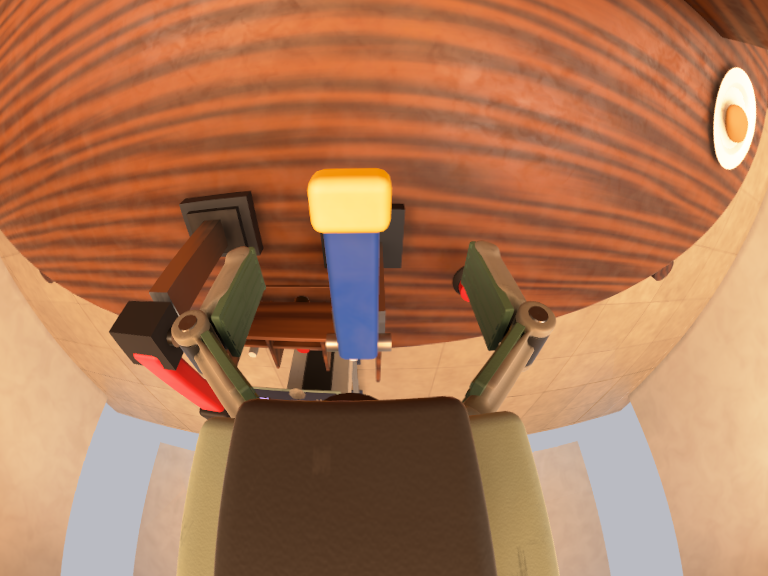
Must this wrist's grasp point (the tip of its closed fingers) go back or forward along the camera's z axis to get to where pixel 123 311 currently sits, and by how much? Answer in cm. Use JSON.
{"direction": "forward", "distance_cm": 11.4}

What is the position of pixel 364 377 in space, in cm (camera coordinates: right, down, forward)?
(-15.0, 68.6, 221.6)

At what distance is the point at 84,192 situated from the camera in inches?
14.38

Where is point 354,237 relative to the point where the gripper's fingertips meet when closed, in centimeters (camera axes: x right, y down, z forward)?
(-1.2, -2.7, 8.8)

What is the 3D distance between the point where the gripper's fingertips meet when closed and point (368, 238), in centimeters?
9.3

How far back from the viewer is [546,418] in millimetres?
3159

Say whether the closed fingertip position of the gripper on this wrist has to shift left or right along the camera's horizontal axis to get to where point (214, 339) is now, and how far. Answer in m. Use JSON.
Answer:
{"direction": "left", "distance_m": 0.045}

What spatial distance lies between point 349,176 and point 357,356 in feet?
0.656

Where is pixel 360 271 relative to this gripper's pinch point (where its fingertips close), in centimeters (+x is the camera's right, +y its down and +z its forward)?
(-0.9, -0.2, 11.0)

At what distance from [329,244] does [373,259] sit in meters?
0.037

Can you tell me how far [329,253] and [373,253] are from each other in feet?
0.115

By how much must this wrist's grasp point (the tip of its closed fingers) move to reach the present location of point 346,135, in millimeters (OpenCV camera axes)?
(-42, -200, 239)

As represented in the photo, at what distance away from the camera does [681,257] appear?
59.48 inches

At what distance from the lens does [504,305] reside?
99 mm

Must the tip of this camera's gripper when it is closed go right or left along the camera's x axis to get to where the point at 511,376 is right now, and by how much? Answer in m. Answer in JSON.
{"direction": "right", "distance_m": 0.050}

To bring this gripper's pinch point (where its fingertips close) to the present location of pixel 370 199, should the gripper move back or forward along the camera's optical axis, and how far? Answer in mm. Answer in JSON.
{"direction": "forward", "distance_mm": 61}

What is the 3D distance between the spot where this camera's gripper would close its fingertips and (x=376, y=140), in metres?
0.313

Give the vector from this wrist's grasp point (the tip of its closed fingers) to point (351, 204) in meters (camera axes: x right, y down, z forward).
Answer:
(-0.012, -0.046, 0.062)

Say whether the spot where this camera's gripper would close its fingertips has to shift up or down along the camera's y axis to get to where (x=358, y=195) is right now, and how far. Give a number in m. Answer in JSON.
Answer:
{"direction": "up", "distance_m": 0.051}

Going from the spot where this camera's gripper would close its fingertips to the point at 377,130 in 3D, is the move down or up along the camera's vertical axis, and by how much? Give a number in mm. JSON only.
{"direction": "up", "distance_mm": 205}
